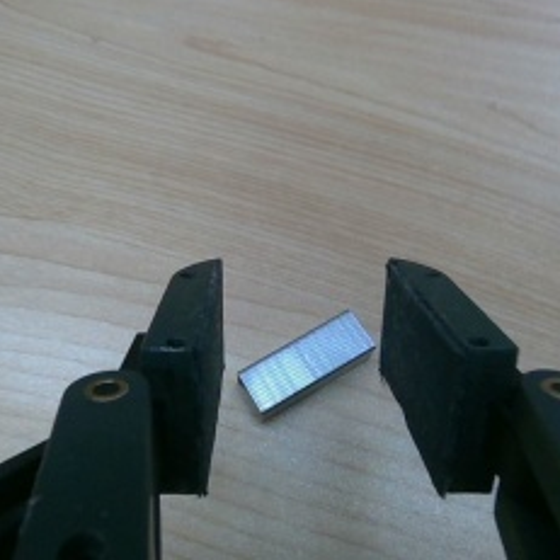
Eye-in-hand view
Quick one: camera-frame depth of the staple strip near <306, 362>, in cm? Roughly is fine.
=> approximately 13 cm
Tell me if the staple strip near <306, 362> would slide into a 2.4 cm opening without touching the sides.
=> yep
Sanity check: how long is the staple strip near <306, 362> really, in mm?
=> approximately 35 mm
